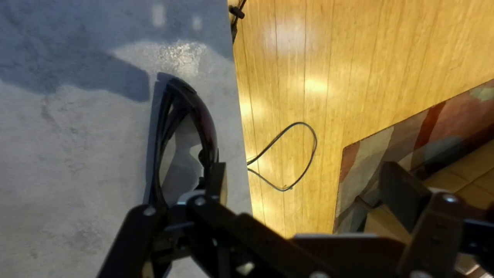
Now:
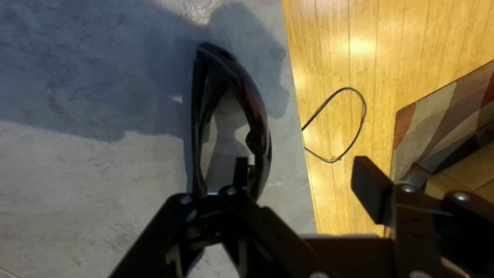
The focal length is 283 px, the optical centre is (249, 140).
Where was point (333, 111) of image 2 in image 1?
[287, 143]
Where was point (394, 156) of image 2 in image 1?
[340, 189]
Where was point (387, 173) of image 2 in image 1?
[334, 204]
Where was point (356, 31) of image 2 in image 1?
[311, 73]
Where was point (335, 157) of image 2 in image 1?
[287, 186]
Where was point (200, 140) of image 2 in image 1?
[162, 152]
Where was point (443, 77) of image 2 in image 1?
[383, 121]
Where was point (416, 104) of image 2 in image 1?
[360, 143]
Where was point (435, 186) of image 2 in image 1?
[374, 218]
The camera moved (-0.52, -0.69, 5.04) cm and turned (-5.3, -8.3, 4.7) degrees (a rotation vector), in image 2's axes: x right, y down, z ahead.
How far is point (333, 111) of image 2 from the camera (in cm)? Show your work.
In image 1: (287, 143)
Lens distortion: small
Without the rotation = (287, 143) rotated by (5.3, 8.3, -4.7) degrees = (329, 111)
Shift in x = 329 − 333 = -4 px, too small to triangulate
Depth by eye ≈ 137.8 cm
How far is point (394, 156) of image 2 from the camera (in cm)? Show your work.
In image 1: (340, 189)
Lens distortion: small
Without the rotation = (340, 189) rotated by (5.3, 8.3, -4.7) degrees = (389, 155)
Shift in x = 389 − 394 = -5 px, too small to triangulate
Depth by eye ≈ 180.8 cm
